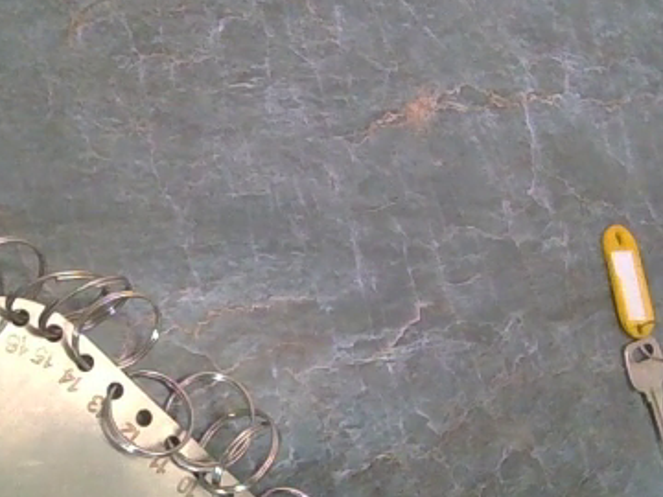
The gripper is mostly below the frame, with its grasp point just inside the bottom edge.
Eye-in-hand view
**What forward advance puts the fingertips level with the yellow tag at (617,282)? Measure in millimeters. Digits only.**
194

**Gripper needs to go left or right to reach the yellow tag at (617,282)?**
right

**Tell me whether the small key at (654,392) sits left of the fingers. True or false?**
false

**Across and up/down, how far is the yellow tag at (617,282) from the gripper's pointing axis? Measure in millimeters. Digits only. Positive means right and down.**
[129, 81]

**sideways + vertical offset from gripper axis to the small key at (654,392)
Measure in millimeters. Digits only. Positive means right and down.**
[144, 121]

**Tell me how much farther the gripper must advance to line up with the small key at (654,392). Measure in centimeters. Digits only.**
17

